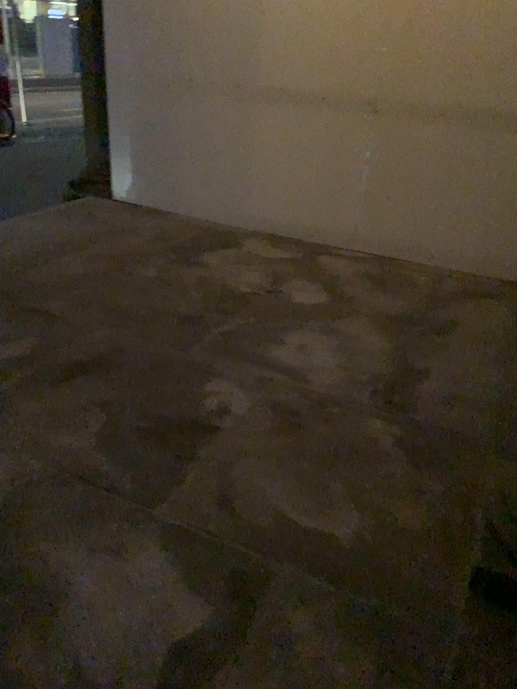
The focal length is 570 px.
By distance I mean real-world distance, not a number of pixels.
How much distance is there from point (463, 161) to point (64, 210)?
3.27 metres

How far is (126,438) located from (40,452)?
324 mm

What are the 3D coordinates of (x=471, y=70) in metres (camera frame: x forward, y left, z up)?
(3.76, -1.41, 1.76)

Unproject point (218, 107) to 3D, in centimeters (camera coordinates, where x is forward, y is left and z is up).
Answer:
(462, 32, 186)

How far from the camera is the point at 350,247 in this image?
4.57m

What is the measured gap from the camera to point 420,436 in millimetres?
2428

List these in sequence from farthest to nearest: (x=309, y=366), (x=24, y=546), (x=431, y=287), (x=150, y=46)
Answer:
1. (x=150, y=46)
2. (x=431, y=287)
3. (x=309, y=366)
4. (x=24, y=546)

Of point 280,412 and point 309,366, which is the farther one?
point 309,366

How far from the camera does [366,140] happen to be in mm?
4234

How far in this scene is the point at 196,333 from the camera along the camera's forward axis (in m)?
3.14

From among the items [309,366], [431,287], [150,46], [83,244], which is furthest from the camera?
[150,46]

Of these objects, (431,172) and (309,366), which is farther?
(431,172)

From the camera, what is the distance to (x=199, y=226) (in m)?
4.87

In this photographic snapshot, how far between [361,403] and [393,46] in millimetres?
2673

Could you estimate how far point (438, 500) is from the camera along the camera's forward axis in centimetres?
208

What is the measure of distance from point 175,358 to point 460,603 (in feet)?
5.61

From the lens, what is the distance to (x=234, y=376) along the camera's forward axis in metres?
2.77

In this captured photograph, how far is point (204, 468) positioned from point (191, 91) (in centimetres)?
355

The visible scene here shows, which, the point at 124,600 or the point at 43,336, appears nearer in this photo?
the point at 124,600

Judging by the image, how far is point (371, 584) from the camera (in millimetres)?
1739

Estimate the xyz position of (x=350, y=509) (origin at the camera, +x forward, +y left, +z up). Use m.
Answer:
(2.02, -0.33, -0.61)

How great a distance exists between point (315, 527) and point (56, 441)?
1.06 meters

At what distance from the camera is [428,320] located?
11.4ft
